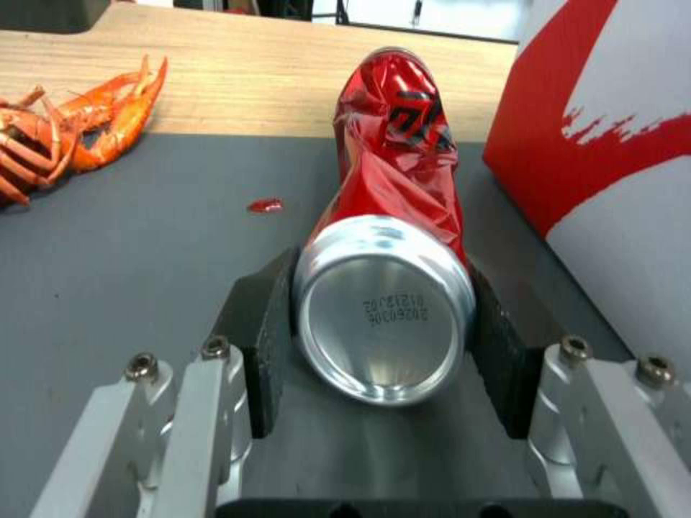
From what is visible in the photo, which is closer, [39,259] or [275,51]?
[39,259]

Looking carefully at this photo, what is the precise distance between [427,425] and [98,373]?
4.32 inches

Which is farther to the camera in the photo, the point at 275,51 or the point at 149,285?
the point at 275,51

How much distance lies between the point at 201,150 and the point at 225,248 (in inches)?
2.84

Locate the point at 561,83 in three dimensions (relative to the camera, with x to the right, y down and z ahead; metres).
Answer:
(0.101, -0.062, 0.162)

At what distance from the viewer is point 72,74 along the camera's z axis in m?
0.246

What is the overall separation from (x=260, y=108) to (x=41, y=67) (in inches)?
6.18

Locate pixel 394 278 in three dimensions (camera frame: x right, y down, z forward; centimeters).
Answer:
(1.4, 0.4, 9.8)

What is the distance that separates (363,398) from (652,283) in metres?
0.110

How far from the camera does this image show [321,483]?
10.2 centimetres

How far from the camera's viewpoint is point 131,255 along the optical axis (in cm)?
14.7

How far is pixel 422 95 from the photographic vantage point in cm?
16.1

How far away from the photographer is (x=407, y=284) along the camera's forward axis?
0.098 meters

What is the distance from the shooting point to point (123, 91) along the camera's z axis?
0.206 meters

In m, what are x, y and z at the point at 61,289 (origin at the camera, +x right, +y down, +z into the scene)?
(-0.109, 0.008, 0.132)

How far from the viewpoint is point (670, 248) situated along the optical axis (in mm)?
119

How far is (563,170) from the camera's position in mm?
163

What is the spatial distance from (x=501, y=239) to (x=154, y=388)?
6.66 inches

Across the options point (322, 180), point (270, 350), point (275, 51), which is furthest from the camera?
point (275, 51)

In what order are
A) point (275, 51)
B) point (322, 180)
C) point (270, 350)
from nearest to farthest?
1. point (270, 350)
2. point (322, 180)
3. point (275, 51)

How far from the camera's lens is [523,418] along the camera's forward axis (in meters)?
0.088

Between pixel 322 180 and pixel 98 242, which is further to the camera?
pixel 322 180

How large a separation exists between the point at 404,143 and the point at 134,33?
0.301m
